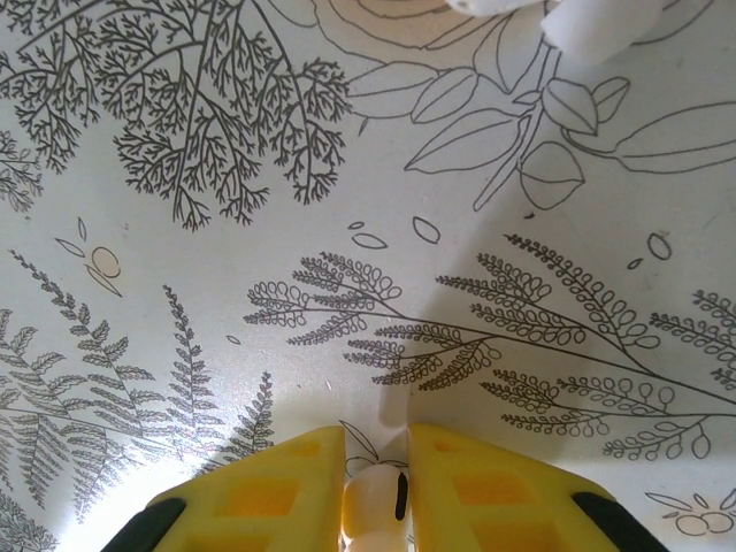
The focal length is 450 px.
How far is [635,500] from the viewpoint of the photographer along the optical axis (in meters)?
0.083

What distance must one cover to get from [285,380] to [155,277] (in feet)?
0.117

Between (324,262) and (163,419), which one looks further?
(163,419)

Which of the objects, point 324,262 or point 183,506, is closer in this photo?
point 183,506

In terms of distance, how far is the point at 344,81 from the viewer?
2.74 inches

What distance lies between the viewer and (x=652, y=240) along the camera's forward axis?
2.58 inches

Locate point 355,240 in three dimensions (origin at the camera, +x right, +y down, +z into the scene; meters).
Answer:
(-0.003, -0.006, 0.079)

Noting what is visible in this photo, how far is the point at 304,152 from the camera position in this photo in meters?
0.076

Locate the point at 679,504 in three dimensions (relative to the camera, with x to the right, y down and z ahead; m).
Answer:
(0.056, 0.042, 0.081)

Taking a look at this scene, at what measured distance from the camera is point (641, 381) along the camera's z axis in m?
0.074

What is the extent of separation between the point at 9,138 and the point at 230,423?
0.078 meters

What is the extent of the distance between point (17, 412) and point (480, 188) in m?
0.148

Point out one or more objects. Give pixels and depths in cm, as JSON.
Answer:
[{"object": "tiny smooth earbud", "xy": [369, 512], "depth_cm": 8.9}, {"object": "flowered counter", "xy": [345, 229], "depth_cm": 7.9}]

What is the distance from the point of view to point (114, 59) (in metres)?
0.079

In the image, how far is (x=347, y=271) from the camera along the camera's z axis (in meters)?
0.082

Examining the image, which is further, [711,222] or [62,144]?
[62,144]

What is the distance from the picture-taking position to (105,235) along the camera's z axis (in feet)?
0.315

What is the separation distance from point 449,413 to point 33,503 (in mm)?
153
